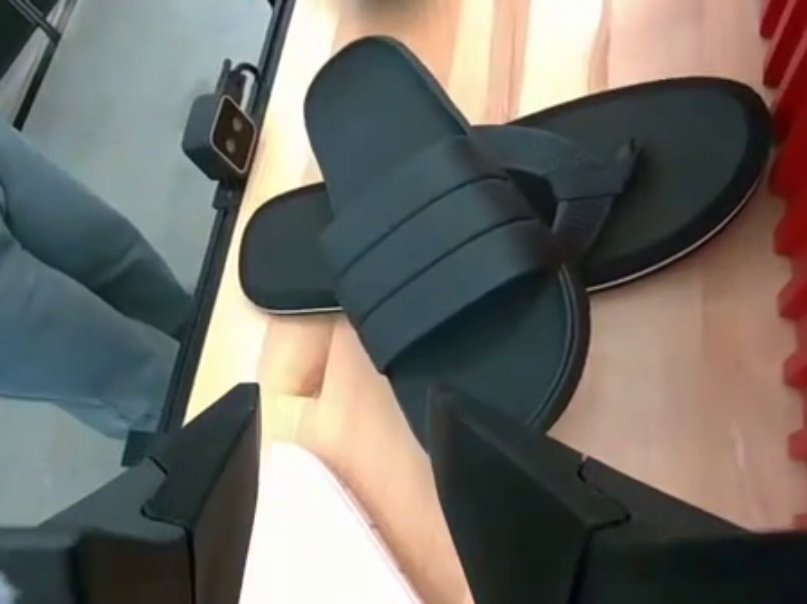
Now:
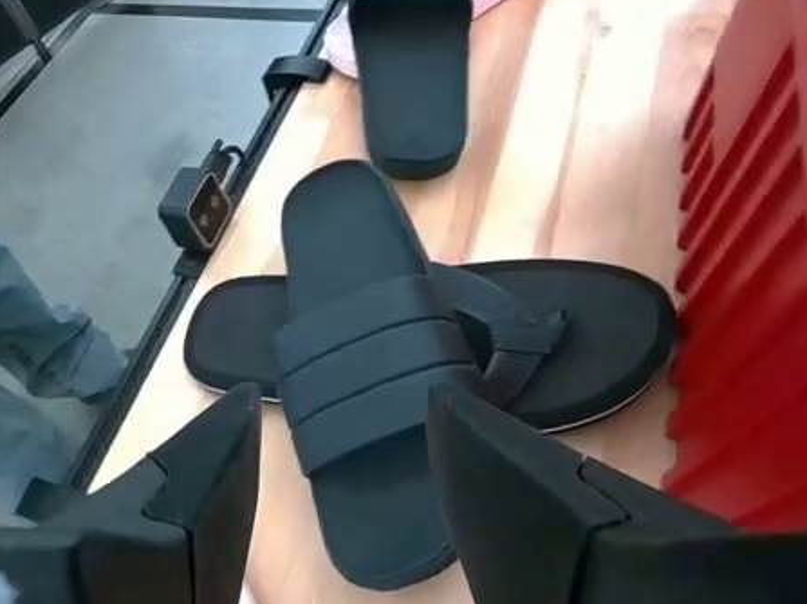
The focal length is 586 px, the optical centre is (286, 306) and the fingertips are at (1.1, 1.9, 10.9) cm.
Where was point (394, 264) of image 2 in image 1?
[431, 134]
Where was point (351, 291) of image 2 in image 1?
[391, 175]
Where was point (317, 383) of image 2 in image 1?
[373, 276]
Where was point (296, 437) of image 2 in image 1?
[363, 335]
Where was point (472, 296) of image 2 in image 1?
[523, 151]
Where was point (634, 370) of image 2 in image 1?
[725, 189]
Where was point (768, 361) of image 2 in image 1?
out of view
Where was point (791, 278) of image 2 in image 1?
out of view
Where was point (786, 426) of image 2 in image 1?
out of view
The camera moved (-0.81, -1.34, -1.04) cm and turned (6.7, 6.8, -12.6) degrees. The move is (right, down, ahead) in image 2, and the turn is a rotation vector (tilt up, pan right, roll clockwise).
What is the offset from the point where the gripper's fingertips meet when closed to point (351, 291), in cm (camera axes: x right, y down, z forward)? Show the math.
Same point in image 1: (391, 175)
Lens distortion: small
With the camera's turn undone = (391, 175) rotated by (-6.7, -6.8, 12.6) degrees = (337, 264)
Disparity in y = 264 - 291 = -27 px
Pixels from centre = 264 - 306 = -42 px
Depth = (focal length * move down - pixels from centre * move ahead) / disparity = (586 * (-1.34) - (-42) * (-1.04)) / (-27) = (-785.24 - 43.68) / (-27) = -828.92 / (-27) = 30.7 cm
Right of the camera = (x - centre x) * depth / focal length = (351 - 286) * 30.7 / 586 = 3.4 cm
Down from the camera = (y - centre y) * depth / focal length = (291 - 306) * 30.7 / 586 = -0.8 cm
Offset = (right, down, depth) - fingertips = (3.4, -0.8, 30.7) - (1.1, 1.9, 10.9) = (2.3, -2.7, 19.8) cm
Is that point where the fingertips would close? no
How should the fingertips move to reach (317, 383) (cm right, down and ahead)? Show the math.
Same point in image 1: (373, 276)
Lens distortion: small
With the camera's turn undone = (373, 276) rotated by (-6.7, -6.8, 12.6) degrees = (300, 356)
Disparity in y = 356 - 383 = -27 px
Pixels from centre = 356 - 306 = 50 px
Depth = (focal length * move down - pixels from centre * move ahead) / disparity = (586 * (-1.34) - 50 * (-1.04)) / (-27) = (-785.24 - (-52)) / (-27) = -733.24 / (-27) = 27.2 cm
Right of the camera = (x - centre x) * depth / focal length = (317 - 286) * 27.2 / 586 = 1.4 cm
Down from the camera = (y - centre y) * depth / focal length = (383 - 306) * 27.2 / 586 = 3.6 cm
Offset = (right, down, depth) - fingertips = (1.4, 3.6, 27.2) - (1.1, 1.9, 10.9) = (0.3, 1.7, 16.3) cm
Is that point where the fingertips would close? no
